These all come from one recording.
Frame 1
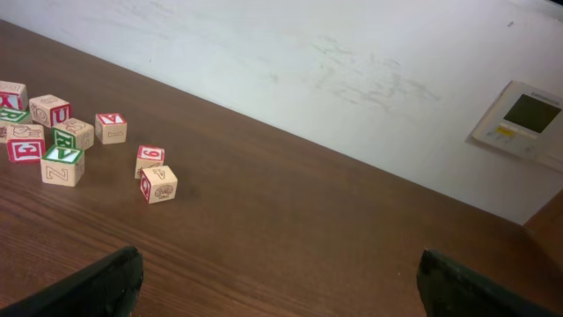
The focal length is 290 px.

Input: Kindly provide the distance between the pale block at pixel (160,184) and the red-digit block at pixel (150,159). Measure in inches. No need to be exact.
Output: 2
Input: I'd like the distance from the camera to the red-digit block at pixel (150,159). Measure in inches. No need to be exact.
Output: 14
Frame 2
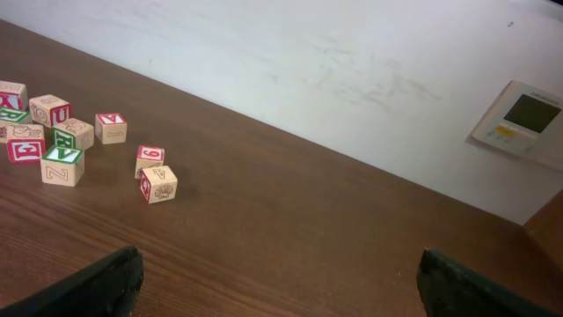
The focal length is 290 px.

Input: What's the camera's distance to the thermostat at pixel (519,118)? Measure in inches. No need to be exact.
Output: 22
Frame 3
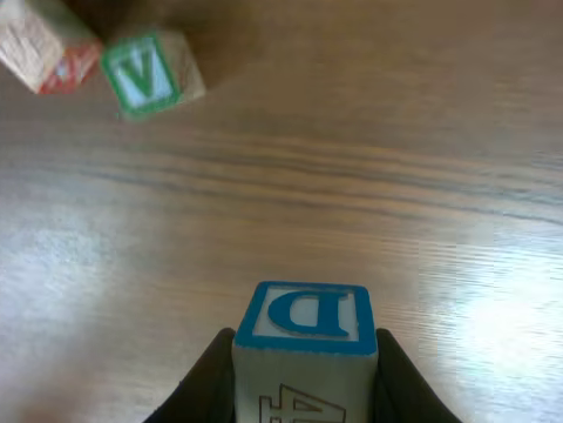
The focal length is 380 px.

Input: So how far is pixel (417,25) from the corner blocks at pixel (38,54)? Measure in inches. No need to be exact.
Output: 7
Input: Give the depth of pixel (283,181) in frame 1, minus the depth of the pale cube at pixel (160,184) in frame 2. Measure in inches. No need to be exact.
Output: 6
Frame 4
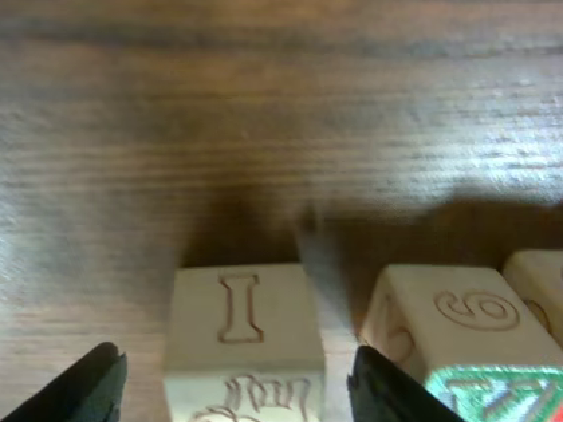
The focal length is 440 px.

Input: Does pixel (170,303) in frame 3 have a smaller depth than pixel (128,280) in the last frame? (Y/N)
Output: N
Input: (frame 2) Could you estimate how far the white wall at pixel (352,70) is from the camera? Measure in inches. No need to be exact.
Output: 22
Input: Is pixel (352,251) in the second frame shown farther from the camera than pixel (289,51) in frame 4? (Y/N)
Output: Y
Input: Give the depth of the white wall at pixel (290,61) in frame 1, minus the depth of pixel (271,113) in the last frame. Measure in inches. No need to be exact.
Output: 19
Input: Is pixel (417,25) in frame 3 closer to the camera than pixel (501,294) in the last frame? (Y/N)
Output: N
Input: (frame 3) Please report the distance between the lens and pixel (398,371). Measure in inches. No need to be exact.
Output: 3
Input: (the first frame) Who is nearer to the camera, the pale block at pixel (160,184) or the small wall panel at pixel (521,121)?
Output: pale block
